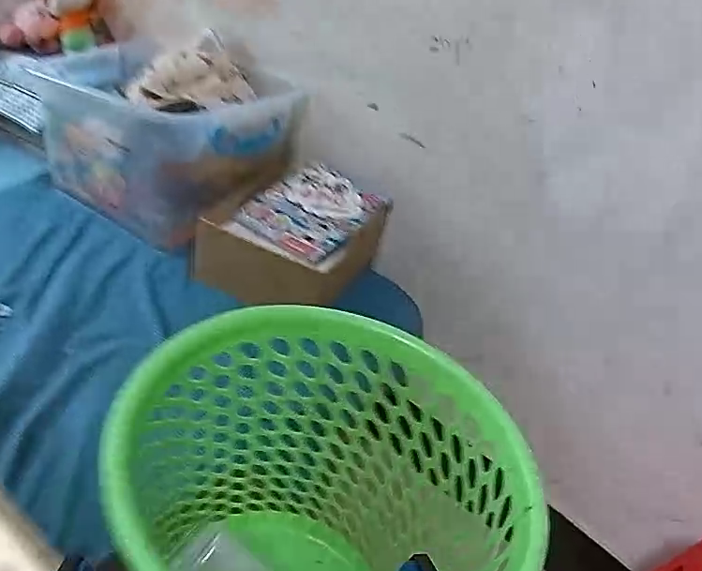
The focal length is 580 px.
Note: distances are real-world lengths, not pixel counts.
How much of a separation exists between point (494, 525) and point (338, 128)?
0.756 m

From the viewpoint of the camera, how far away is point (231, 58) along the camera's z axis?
1.033 m

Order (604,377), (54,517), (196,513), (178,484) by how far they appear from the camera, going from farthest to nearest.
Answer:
(604,377)
(54,517)
(196,513)
(178,484)

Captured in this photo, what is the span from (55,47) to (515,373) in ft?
3.865

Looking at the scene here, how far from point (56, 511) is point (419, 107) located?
2.476 feet

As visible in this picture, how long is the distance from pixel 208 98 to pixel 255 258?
285 millimetres

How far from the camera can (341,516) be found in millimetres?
499

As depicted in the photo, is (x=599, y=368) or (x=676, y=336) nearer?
(x=676, y=336)

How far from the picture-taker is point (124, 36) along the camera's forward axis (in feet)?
3.784

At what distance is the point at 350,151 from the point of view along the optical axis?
3.206 ft

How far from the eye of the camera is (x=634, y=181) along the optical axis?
0.733m

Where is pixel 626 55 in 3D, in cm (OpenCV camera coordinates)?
(37.6, -32.4, 67.4)

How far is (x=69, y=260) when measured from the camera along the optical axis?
825mm

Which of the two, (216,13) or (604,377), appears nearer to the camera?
(604,377)

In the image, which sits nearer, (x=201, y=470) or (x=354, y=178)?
(x=201, y=470)

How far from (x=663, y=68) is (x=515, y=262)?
384mm

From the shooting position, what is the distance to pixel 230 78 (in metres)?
0.898

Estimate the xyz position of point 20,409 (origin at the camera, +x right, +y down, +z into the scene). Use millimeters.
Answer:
(-390, 135, 593)

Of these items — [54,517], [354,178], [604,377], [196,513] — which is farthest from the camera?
[354,178]

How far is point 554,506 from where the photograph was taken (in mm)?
966

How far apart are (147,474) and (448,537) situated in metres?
0.228

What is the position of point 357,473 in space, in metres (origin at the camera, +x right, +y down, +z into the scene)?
(0.008, 0.157, 0.472)

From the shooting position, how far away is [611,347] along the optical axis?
2.718 ft
